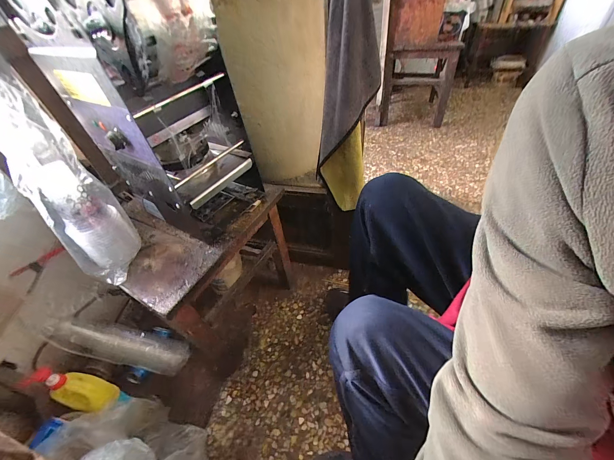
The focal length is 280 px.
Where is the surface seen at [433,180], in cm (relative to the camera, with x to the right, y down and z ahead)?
(64.0, -25.1, 141.0)

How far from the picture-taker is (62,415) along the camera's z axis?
2.084ft

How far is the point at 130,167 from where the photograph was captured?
0.58 metres

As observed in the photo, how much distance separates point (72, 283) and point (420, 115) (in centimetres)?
225.8

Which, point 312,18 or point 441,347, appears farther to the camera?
point 312,18

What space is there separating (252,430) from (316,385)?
199mm

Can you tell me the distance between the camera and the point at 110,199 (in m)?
0.61

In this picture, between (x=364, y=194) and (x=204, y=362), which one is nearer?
(x=364, y=194)

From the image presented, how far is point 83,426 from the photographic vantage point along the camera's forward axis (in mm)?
549

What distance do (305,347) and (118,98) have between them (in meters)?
0.78

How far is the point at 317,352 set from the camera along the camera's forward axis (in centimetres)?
85.4

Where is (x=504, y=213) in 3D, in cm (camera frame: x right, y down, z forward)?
(15.0, -1.2, 21.2)

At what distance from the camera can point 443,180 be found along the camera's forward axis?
1417 mm

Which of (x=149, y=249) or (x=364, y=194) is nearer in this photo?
(x=364, y=194)

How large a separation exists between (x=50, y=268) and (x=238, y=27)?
76.3cm

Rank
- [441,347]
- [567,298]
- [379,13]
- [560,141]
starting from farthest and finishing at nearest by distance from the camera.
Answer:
1. [379,13]
2. [441,347]
3. [567,298]
4. [560,141]

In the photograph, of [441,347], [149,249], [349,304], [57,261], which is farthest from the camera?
[57,261]

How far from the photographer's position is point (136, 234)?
2.129 feet

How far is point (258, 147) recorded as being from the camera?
822 mm

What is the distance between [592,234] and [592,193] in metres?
0.03

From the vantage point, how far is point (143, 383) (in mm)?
799

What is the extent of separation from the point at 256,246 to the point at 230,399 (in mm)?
513

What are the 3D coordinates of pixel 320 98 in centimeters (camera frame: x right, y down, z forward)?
(3.6, -35.7, 75.4)
